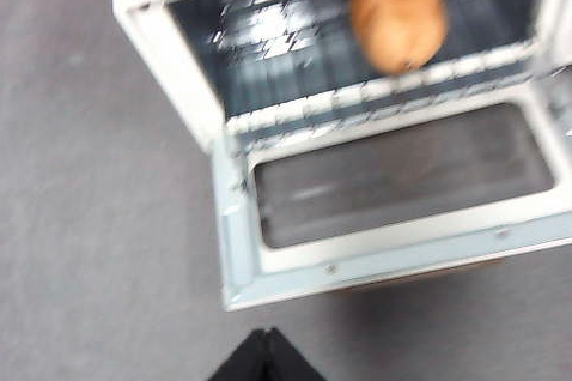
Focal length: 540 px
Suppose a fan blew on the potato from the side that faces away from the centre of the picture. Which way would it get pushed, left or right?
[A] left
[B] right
A
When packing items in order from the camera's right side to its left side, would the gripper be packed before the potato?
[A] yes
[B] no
B
